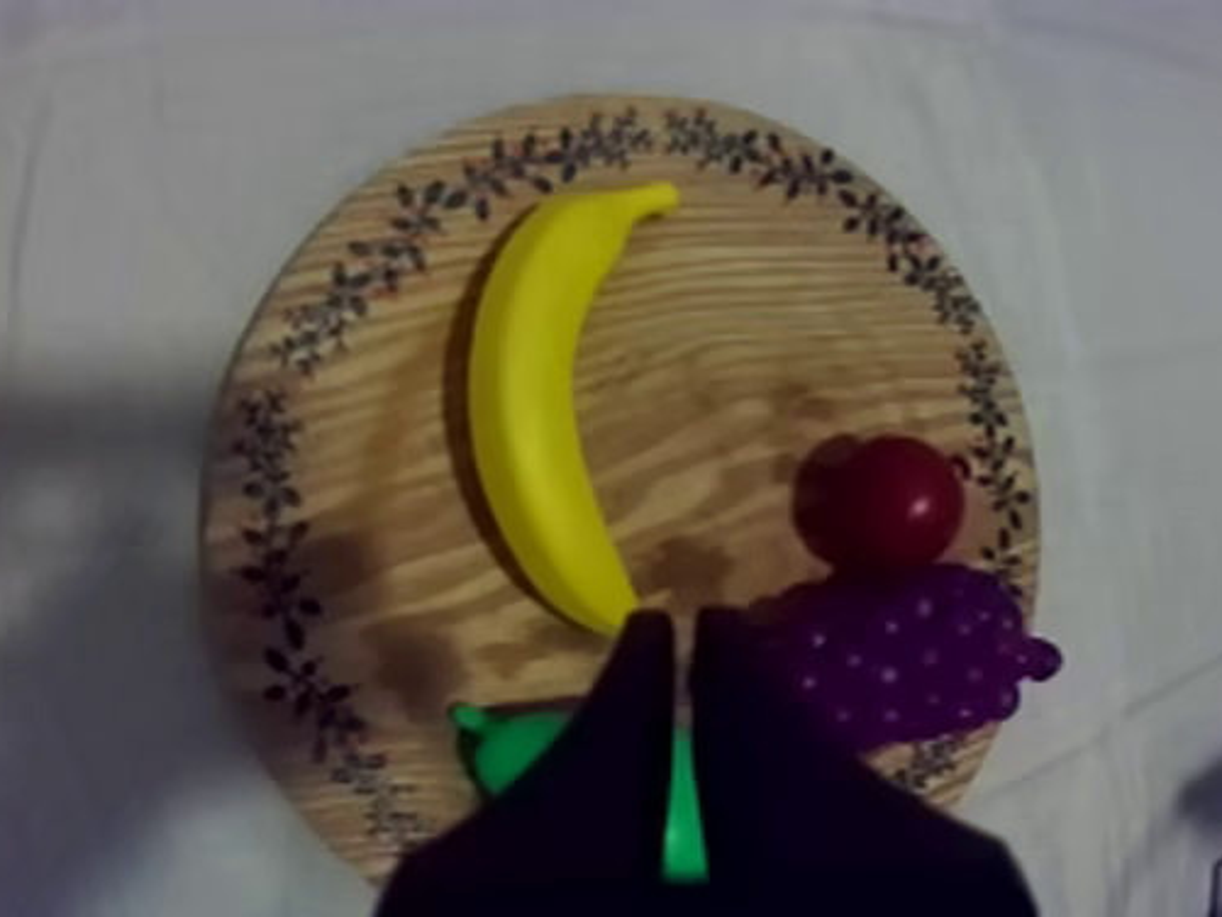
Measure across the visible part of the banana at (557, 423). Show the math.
Physical span ≈ 13.6 cm
Edges: (540, 594), (581, 194)
Apparent span = √((581 - 540)² + (594 - 194)²) = 402 px
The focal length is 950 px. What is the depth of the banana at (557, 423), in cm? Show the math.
Depth = focal length × physical span / apparent span = 950 × 13.6 / 402 = 32.1 cm
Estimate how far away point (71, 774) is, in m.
0.260
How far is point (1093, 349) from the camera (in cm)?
43.7
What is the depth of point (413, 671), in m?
0.306
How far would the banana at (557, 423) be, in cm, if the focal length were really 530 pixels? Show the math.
Depth = focal length × physical span / apparent span = 530 × 13.6 / 402 = 17.9 cm
